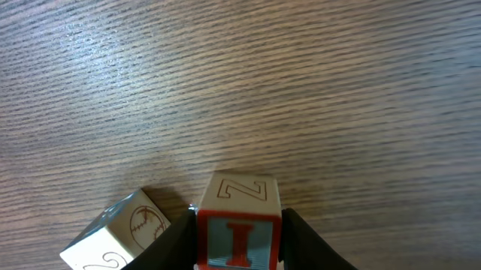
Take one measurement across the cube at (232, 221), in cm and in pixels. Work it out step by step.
True span ≈ 2.8 cm
Edge pixels: (198, 221), (281, 221)
Span in pixels = 281 - 198 = 83 px
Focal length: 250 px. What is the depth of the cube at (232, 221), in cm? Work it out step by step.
Distance = focal length × true span / span in pixels = 250 × 2.8 / 83 = 8.4 cm
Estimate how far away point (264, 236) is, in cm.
8.2
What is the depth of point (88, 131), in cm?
11.5
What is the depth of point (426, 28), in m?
0.088
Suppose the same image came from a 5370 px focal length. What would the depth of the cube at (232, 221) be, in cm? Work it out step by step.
Distance = focal length × true span / span in pixels = 5370 × 2.8 / 83 = 181.2 cm
